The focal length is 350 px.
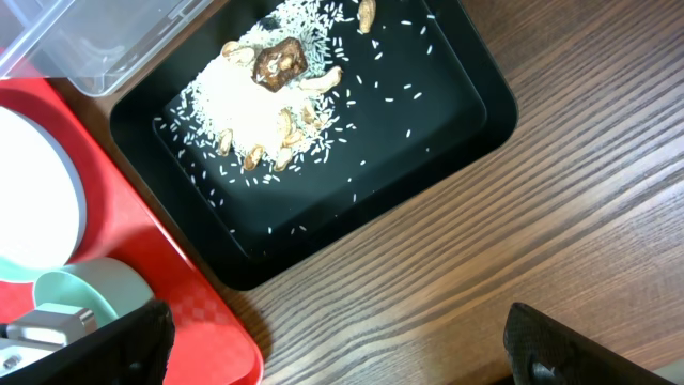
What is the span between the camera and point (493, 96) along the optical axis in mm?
248

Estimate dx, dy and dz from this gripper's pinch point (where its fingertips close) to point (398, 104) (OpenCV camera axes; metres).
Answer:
(0.047, -0.104, 0.179)

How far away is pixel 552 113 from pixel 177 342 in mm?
417

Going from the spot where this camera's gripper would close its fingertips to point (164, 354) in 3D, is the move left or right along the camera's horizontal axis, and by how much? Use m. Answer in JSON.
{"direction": "left", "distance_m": 0.046}

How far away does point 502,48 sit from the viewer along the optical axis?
255mm

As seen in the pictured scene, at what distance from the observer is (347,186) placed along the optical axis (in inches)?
11.69

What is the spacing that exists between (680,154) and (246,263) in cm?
36.1

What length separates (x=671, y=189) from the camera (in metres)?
0.264

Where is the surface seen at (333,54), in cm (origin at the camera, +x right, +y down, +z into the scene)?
(-0.4, -10.7, 27.0)

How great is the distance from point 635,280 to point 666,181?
0.279ft

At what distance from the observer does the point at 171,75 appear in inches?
10.81

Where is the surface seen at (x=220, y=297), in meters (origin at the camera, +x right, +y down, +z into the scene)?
(-0.114, 0.103, 0.334)

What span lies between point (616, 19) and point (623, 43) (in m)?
0.017

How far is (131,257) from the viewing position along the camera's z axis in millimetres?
351

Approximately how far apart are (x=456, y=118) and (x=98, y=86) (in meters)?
0.308

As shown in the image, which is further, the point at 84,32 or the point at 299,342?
the point at 299,342

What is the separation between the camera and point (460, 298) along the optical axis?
0.312 m

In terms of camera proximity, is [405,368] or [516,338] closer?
[516,338]

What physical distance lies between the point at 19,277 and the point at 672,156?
0.608 m

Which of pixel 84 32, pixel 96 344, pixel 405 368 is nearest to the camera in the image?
pixel 96 344

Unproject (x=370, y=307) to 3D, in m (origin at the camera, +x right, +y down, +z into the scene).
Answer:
(0.030, 0.110, 0.328)

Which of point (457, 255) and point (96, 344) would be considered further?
point (457, 255)

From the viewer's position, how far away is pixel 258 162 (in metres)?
0.302

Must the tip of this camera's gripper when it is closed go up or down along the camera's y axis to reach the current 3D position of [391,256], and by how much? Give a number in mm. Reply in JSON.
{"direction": "down", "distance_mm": 23}

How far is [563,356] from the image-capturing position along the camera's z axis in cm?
7.1

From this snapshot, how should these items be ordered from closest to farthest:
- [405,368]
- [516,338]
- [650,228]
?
[516,338], [650,228], [405,368]

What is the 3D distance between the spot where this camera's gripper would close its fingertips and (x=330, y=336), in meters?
0.271
